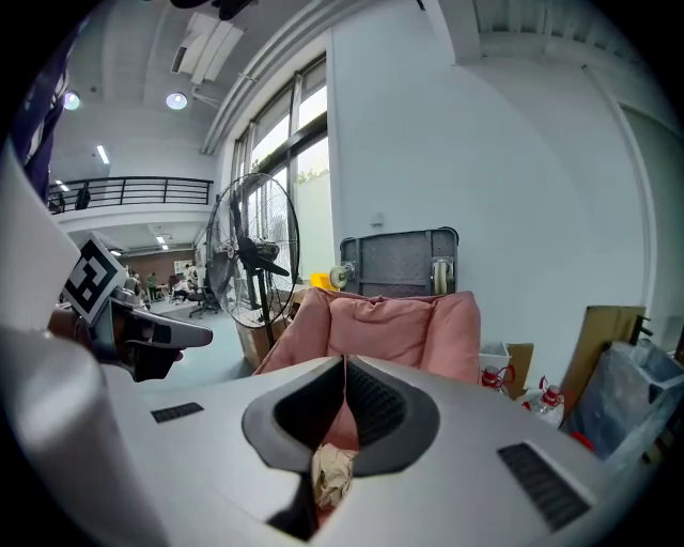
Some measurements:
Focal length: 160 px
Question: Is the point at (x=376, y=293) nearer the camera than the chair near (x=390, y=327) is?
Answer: no

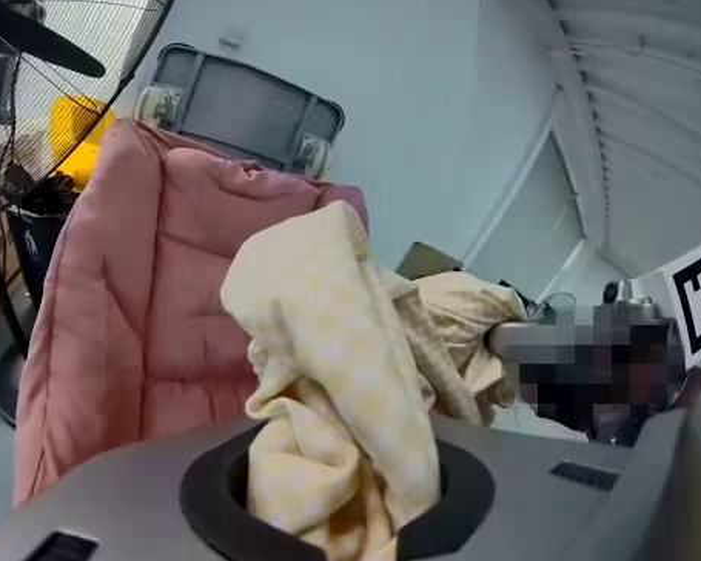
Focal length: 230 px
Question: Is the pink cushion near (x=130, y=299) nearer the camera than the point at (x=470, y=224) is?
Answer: yes

